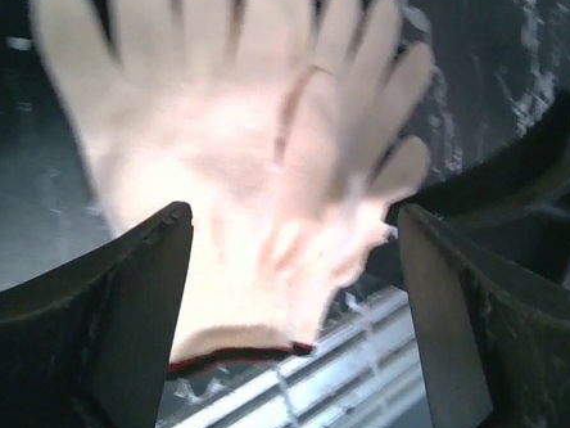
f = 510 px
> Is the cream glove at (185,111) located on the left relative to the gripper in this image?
yep
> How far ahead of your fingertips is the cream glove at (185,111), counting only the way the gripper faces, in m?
0.087 m
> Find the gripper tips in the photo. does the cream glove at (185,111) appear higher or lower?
higher
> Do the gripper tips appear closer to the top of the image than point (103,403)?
yep
